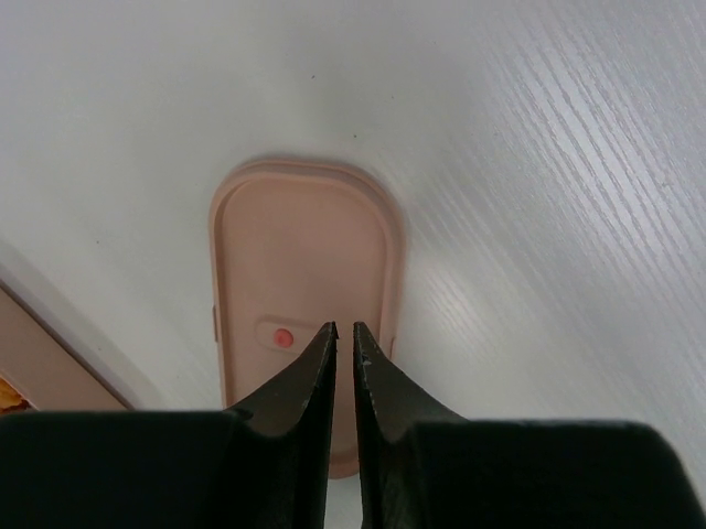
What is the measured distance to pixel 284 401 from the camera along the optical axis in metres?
0.081

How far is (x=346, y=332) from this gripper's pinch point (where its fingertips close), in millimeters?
81

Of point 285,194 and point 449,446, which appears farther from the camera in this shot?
point 285,194

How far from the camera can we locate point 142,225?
0.239m

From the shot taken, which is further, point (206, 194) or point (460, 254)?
point (206, 194)

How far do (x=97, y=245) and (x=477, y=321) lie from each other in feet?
0.717

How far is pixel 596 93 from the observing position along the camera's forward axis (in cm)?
16.4

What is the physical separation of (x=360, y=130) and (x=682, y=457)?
0.221 meters

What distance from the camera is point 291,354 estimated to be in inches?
9.64

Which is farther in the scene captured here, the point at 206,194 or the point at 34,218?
the point at 34,218

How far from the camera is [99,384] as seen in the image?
294 millimetres

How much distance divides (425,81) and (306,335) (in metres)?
0.140

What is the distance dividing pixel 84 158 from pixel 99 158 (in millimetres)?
10

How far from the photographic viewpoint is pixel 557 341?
20.3cm

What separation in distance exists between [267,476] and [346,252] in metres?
0.168

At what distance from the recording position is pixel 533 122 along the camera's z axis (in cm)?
17.3

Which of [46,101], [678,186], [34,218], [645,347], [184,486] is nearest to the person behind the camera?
[184,486]

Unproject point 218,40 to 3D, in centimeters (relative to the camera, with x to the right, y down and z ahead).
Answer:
(-6.0, -10.3, 19.3)

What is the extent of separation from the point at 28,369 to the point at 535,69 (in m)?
0.321

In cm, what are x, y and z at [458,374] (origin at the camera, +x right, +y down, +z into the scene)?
(5.5, 5.5, 22.3)

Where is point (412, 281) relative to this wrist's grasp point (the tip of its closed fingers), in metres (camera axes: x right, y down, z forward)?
(0.032, -0.014, 0.062)

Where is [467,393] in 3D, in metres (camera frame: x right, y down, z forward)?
(0.060, 0.066, 0.226)

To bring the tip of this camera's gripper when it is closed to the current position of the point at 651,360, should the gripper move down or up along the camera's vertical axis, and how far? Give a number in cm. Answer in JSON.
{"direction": "down", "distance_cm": 2.2}

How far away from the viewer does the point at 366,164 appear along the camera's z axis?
0.642ft

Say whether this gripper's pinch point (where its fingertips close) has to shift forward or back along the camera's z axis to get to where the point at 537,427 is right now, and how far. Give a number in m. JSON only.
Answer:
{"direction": "back", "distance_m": 0.115}

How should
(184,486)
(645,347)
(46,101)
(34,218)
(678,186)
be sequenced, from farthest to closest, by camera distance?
(34,218)
(46,101)
(645,347)
(678,186)
(184,486)

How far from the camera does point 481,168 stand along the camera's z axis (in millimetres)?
184
